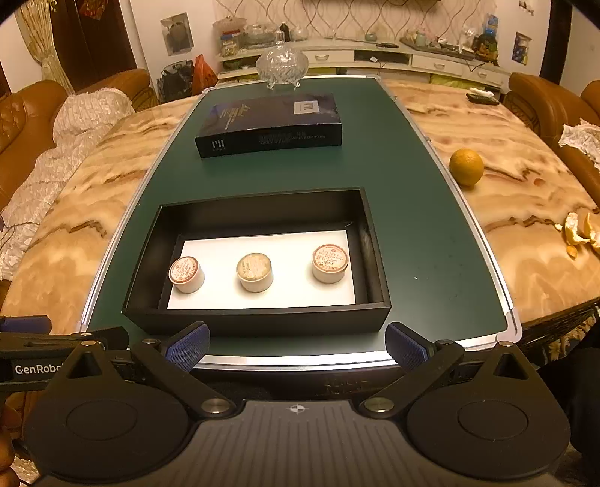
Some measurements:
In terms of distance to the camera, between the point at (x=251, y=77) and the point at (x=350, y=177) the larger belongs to the point at (x=251, y=77).
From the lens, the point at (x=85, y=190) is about 53.2cm away.
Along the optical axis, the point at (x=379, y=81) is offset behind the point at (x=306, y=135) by 24.5cm.
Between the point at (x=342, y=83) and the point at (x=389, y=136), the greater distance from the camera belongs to the point at (x=342, y=83).
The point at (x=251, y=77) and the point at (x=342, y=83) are 141.5cm apart.
